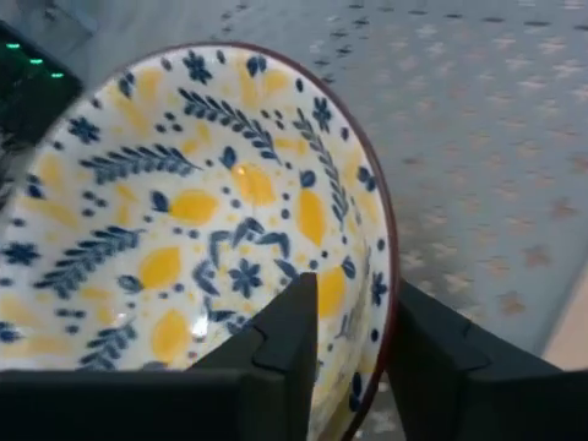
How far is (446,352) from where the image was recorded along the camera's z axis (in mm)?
63

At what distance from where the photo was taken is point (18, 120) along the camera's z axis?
2277mm

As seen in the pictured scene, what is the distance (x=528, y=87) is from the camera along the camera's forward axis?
0.269 meters

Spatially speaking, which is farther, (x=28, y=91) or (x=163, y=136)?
(x=28, y=91)

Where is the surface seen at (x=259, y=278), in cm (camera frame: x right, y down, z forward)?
(-1.4, 2.3, 15.7)

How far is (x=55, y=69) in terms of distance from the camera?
2.331 metres

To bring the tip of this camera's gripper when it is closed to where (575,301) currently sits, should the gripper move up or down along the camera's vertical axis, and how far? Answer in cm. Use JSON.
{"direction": "down", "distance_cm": 2.6}

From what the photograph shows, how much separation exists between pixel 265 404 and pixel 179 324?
5.25 inches

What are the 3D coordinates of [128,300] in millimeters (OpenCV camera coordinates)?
(-75, 37, 183)

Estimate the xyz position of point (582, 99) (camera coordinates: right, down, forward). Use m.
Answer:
(0.189, -0.079, 0.249)

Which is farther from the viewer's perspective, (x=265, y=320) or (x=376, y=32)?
(x=376, y=32)

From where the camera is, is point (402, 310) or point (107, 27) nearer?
point (402, 310)

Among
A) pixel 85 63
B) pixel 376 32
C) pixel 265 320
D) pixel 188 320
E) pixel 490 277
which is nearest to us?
pixel 265 320

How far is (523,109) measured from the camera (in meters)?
0.265

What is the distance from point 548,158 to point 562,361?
0.125 m

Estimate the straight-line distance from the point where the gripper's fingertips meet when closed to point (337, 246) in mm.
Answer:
30

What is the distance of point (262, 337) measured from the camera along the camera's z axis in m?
0.069

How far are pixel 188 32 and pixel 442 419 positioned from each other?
2369mm

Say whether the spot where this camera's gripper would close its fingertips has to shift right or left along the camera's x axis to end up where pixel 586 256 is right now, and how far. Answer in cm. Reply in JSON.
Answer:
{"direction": "right", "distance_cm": 15.4}

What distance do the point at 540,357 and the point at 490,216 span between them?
8.9 cm

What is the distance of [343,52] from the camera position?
0.362m

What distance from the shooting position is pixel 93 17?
271.8 cm

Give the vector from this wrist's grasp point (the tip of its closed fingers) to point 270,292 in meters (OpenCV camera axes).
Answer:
(-0.024, 0.007, 0.043)

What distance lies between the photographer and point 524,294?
0.746ft

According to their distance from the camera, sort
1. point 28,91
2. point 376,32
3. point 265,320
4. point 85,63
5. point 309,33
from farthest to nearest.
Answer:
point 85,63 → point 28,91 → point 309,33 → point 376,32 → point 265,320

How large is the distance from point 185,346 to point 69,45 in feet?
10.428

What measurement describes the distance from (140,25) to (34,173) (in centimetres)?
262.3
